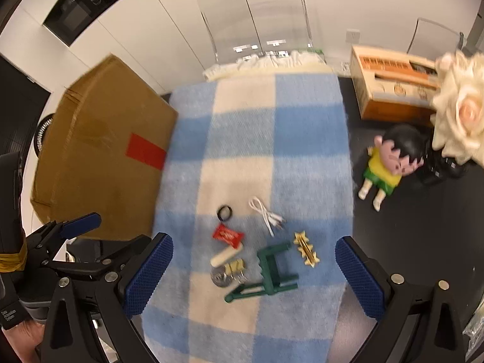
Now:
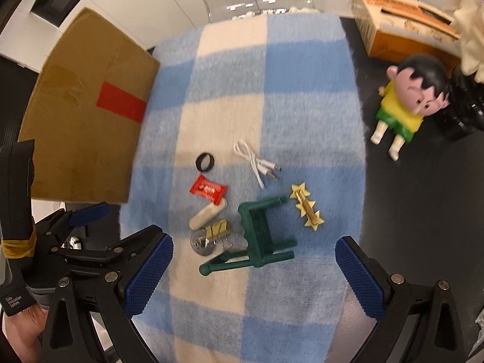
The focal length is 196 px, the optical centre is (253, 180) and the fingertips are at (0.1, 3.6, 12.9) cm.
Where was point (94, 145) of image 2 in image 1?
[124, 190]
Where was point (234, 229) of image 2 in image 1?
[249, 267]
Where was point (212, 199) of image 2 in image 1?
[231, 244]
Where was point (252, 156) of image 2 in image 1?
[264, 211]
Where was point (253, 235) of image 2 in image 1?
[267, 270]
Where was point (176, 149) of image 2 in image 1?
[198, 199]
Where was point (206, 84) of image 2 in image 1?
[223, 143]
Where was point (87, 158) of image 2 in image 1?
[118, 202]
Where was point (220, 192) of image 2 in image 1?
[238, 238]
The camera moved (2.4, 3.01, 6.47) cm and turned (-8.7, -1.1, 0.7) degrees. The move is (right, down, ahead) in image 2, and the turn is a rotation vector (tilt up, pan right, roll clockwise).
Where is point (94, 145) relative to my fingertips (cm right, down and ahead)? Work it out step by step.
Same point in image 1: (124, 190)
Lens distortion: too large to triangulate
Estimated depth ~ 21.7 cm
Right of the camera ~ -23.6 cm
Down from the camera ~ -5.2 cm
Offset = (right, down, depth) - fingertips = (-23.6, -5.2, 21.7) - (0.1, 3.6, 12.9) = (-23.7, -8.8, 8.8) cm
Between the fingers? no
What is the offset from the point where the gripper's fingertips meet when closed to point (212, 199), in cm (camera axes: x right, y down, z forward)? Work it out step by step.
Same point in image 1: (231, 244)
Lens distortion: small
Corrected for the turn = (231, 244) rotated by (8.7, 1.1, -0.7) degrees = (236, 213)
Disparity in x = 236 - 212 = 24 px
Pixels from centre = 236 - 253 = -17 px
Depth = (focal length * move right - pixels from centre * move ahead) / disparity = (196 * 2.4 - (-17) * 6.47) / 24 = (470.4 - (-109.99)) / 24 = 580.39 / 24 = 24.2 cm
Right of the camera ~ -5.1 cm
Down from the camera ~ 2.5 cm
Offset = (right, down, depth) - fingertips = (-5.1, 2.5, 24.2) - (0.1, 3.6, 12.9) = (-5.2, -1.1, 11.3) cm
Between the fingers? no
